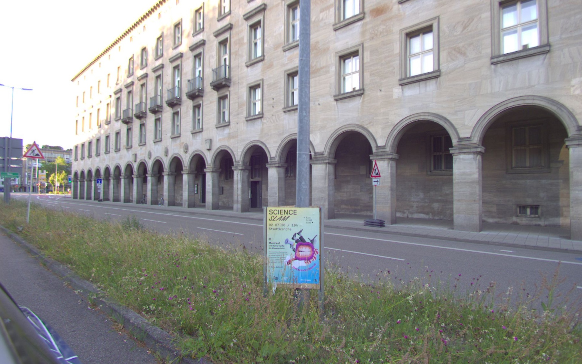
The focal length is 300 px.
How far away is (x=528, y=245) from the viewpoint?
955cm

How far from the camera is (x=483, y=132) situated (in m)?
12.2

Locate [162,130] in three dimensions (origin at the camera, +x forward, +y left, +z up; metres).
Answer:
(30.00, 12.27, 4.85)

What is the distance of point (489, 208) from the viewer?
14.6 m

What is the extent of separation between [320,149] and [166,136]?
1847 cm

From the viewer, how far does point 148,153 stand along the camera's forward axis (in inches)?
1263

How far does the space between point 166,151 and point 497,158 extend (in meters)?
26.2

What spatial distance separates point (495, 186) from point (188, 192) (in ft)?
73.0

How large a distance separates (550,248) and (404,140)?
9337 millimetres

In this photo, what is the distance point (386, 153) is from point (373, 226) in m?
3.49

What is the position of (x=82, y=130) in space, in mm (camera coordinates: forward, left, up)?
(48258, 32576, 7812)

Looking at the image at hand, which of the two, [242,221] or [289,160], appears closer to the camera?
[242,221]

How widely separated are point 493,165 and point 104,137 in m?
44.1

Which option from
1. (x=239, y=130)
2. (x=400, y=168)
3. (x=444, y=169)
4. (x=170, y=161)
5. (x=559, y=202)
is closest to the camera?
(x=559, y=202)

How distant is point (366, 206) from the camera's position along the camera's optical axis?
18869mm

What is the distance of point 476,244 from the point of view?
33.2 ft

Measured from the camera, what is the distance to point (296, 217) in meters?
18.2

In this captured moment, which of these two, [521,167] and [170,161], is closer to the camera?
[521,167]

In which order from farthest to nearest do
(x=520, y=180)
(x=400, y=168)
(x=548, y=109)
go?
(x=400, y=168), (x=520, y=180), (x=548, y=109)

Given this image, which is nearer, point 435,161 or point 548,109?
point 548,109

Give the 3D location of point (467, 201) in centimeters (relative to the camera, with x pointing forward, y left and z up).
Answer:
(1224, -731, -81)

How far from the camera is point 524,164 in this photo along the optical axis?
45.9ft

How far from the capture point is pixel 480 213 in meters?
11.9
